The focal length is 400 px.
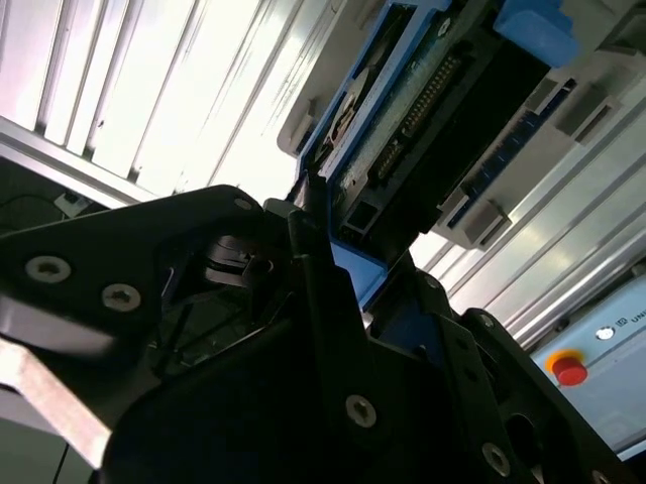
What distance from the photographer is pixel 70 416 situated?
6.1 centimetres

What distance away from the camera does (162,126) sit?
32.9 cm

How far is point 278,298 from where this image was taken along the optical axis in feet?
0.328

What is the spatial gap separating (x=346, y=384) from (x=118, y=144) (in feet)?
1.112

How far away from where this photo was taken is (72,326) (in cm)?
6.1

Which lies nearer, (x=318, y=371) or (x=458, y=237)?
(x=318, y=371)

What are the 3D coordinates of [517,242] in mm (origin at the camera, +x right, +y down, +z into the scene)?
(186, 2, 378)

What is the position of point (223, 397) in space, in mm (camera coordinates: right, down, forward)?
(-16, 25, 64)

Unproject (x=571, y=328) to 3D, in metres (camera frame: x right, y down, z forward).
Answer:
(0.249, 0.088, 0.395)

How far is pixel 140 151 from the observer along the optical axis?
1.122ft

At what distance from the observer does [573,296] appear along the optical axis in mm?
408

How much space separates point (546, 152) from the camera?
323mm

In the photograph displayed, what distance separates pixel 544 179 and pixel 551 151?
2.9 cm

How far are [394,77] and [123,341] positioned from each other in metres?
0.111

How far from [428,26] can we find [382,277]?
7.8 centimetres

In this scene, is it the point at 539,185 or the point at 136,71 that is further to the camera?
the point at 539,185

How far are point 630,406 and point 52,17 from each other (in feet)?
2.193

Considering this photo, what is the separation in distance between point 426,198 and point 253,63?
0.771 feet

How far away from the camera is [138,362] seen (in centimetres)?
6.8

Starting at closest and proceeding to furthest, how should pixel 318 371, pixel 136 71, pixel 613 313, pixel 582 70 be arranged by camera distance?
pixel 318 371
pixel 582 70
pixel 136 71
pixel 613 313

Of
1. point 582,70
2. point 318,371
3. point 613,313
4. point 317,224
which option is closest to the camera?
point 318,371

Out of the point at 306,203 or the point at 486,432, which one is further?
the point at 306,203

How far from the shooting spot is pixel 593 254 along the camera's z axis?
15.04 inches
